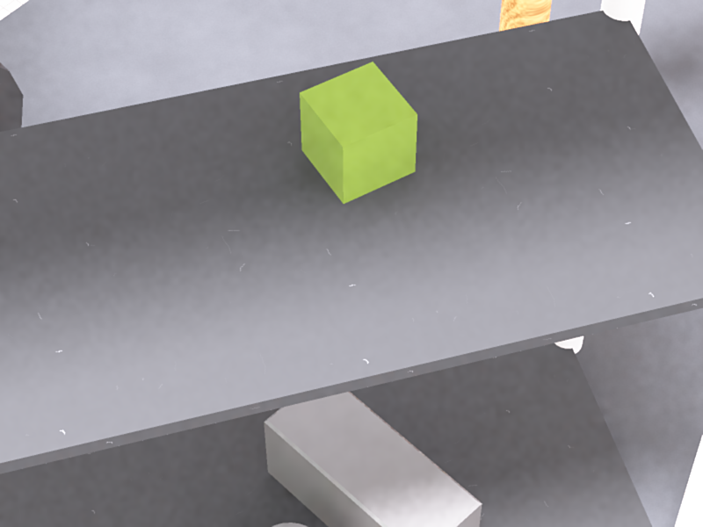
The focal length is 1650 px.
<question>how far apart the cube located at (358, 132) and point (266, 338)
Measure in inches.</question>
<answer>3.3</answer>
<question>the depth at point (510, 310) (inches)?</question>
<answer>23.7</answer>
<question>What is the Euclidean distance between point (299, 512) and point (515, 353) (inches)?</question>
<answer>5.8</answer>
<question>What depth does the camera see the cube located at (358, 132) at (inches)?</question>
<answer>24.1</answer>
<question>What's the distance to point (266, 338) from the camera position (inches)?</question>
<answer>23.4</answer>
<question>Along the viewing direction, how far away is point (299, 512) (inches)?</question>
<answer>32.3</answer>
